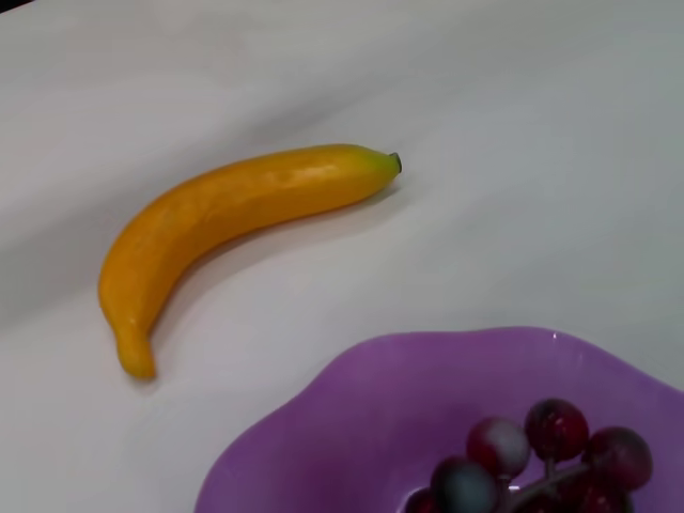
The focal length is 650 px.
<question>Please tell me the depth of the spot at (x=613, y=310) as seen from the camera. Report lengths in centimetres.</question>
<answer>about 33.5 centimetres</answer>
<question>Please compute the straight-line distance between the banana at (x=230, y=214) and the spot at (x=613, y=310). Report lengths in centimetres.</question>
<answer>about 21.0 centimetres</answer>
<question>Tell me how far into the scene the banana at (x=230, y=214) sits, measured from the camera. Report lengths in centimetres.</question>
<answer>about 35.9 centimetres</answer>
<question>Estimate depth: the spot at (x=123, y=259). Report lengths in centimetres.</question>
<answer>about 33.7 centimetres</answer>
<question>is the purple plate at (x=353, y=428) behind the spot at (x=667, y=75) depth-wise</question>
<answer>no</answer>
<question>camera to the spot at (x=242, y=305) distance pls
Report lengths in centimetres.</question>
<answer>about 35.1 centimetres</answer>
<question>How far is the spot at (x=156, y=229) from where the picture was taken, in centimetres?</question>
<answer>about 34.4 centimetres</answer>
